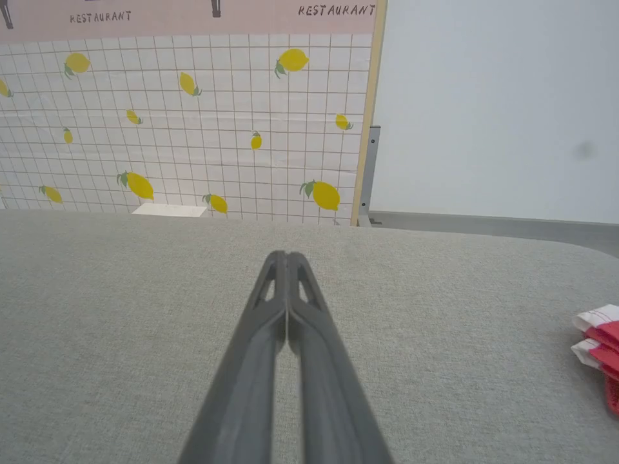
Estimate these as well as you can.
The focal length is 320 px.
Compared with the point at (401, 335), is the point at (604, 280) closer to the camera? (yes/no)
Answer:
No.
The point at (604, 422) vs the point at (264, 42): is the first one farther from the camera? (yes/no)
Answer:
No.
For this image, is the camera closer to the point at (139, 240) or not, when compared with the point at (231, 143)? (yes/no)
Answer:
Yes.
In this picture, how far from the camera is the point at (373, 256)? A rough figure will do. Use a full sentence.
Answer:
By my estimate, the point at (373, 256) is 377 mm from the camera.
